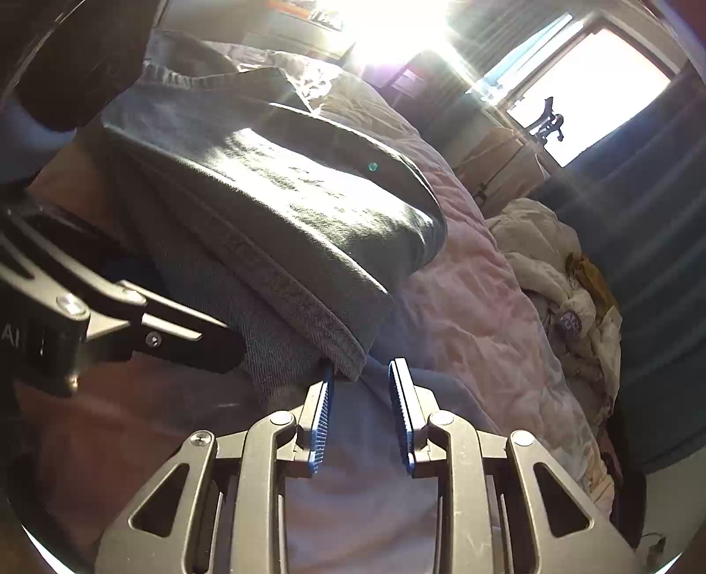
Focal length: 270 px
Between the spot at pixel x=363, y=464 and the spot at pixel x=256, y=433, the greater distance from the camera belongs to the spot at pixel x=363, y=464.
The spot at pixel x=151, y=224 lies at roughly 4.1 inches from the camera.
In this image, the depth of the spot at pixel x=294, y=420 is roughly 3.2 inches.
